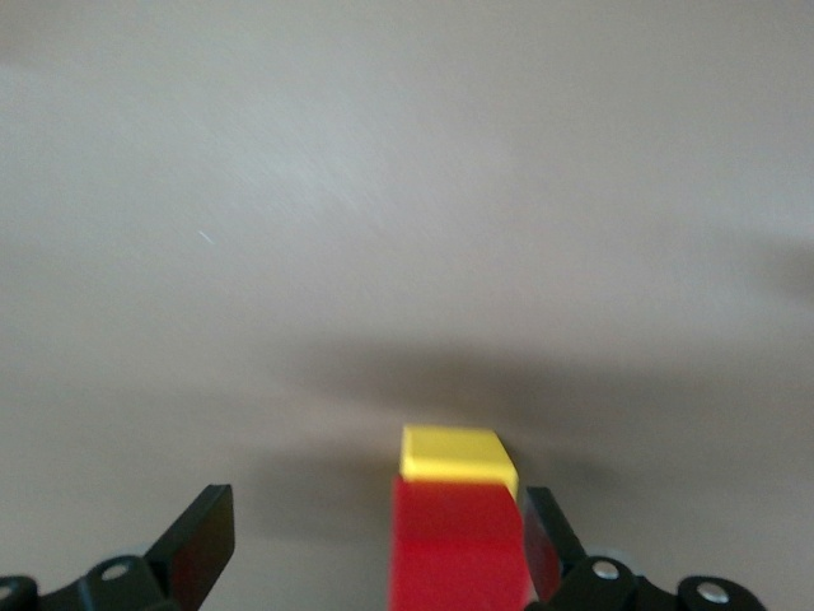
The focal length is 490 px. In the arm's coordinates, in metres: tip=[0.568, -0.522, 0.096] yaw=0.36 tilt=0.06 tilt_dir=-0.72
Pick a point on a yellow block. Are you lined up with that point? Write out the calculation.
Yellow block: pixel (436, 452)
Spot straight below the gripper: (386, 400)
Gap right in the picture ≈ 0.024 m
Gap up in the picture ≈ -0.018 m
Picture right, in the arm's axes = (cos(yaw), sin(yaw)) = (cos(0.36), sin(0.36)) = (0.936, 0.352)
Picture up, in the arm's axes = (-sin(yaw), cos(yaw)) = (-0.352, 0.936)
Move = gap right · picture right + gap up · picture up = 0.024 · (0.936, 0.352) + (-0.018) · (-0.352, 0.936) = (0.029, -0.008) m
Target = tip + move = (0.568, -0.522) + (0.029, -0.008) = (0.597, -0.530) m
Length of the move = √(0.029² + (-0.008)²) = 0.030 m
Lined up (within 0.02 m)? 0.030 ≥ 0.02, so no
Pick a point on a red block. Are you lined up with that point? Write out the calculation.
Red block: pixel (459, 559)
Spot straight below the gripper: (386, 400)
Gap right in the picture ≈ 0.029 m
Gap up in the picture ≈ -0.034 m
Picture right, in the arm's axes = (cos(yaw), sin(yaw)) = (cos(0.36), sin(0.36)) = (0.936, 0.352)
Picture up, in the arm's axes = (-sin(yaw), cos(yaw)) = (-0.352, 0.936)
Move = gap right · picture right + gap up · picture up = 0.029 · (0.936, 0.352) + (-0.034) · (-0.352, 0.936) = (0.039, -0.022) m
Target = tip + move = (0.568, -0.522) + (0.039, -0.022) = (0.607, -0.544) m
Length of the move = √(0.039² + (-0.022)²) = 0.045 m
Lined up (within 0.02 m)? 0.045 ≥ 0.02, so no
